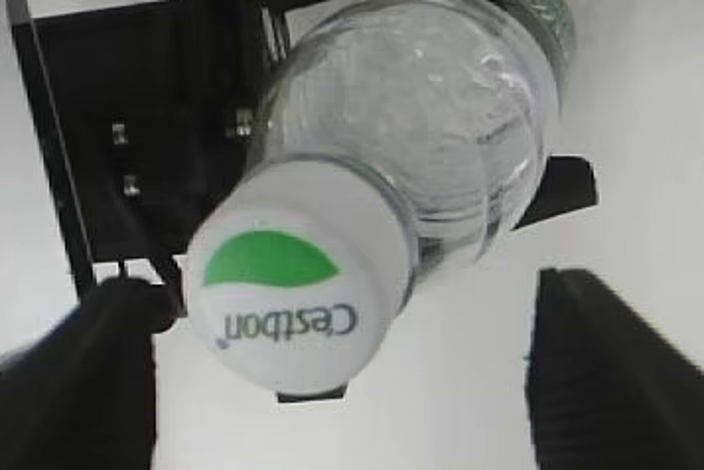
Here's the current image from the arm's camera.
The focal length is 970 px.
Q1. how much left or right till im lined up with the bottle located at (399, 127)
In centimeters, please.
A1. 1.2 right

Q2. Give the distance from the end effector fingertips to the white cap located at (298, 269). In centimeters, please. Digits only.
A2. 1.9

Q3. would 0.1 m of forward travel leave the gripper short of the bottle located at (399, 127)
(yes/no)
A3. No.

